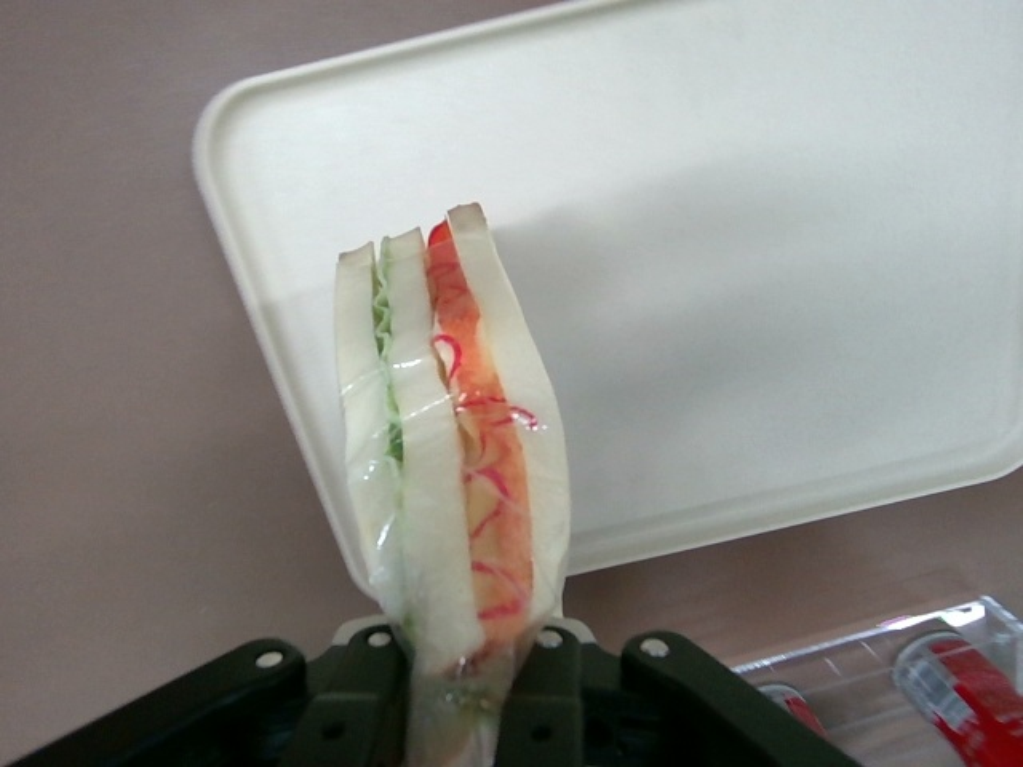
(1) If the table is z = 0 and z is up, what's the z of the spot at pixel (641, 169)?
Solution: About 0mm.
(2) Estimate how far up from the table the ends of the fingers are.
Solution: About 155mm.
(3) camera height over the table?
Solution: About 290mm.
